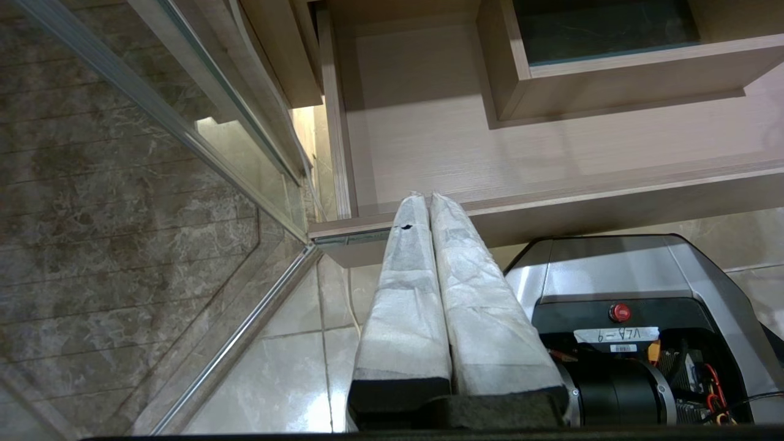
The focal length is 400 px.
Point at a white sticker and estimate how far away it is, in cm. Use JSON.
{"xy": [610, 334], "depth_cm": 56.6}
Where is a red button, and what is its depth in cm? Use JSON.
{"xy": [619, 311], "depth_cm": 56.2}
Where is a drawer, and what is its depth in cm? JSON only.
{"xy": [668, 157], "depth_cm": 61.2}
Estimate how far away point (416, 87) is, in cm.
64.0
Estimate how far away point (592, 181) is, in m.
0.595
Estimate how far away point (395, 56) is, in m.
0.654
